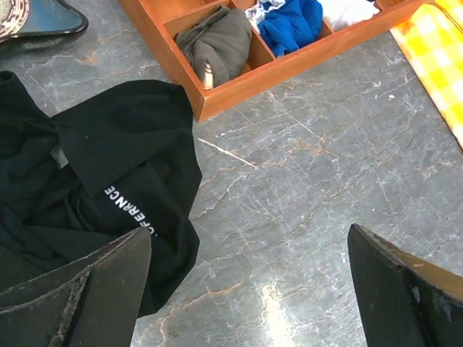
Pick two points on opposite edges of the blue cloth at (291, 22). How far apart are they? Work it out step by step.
True size ≈ 5.5 cm
Opposite edges: (272, 11), (316, 37)
Apparent size = √((316 − 272)² + (37 − 11)²) = 51 px
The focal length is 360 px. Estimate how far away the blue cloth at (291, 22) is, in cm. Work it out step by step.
Distance = focal length × true size / apparent size = 360 × 5.5 / 51 = 38.8 cm
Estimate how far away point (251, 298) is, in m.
0.335
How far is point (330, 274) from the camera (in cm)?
36.2
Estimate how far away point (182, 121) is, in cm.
34.6
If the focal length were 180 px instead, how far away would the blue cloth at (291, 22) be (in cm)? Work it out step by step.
Distance = focal length × true size / apparent size = 180 × 5.5 / 51 = 19.4 cm
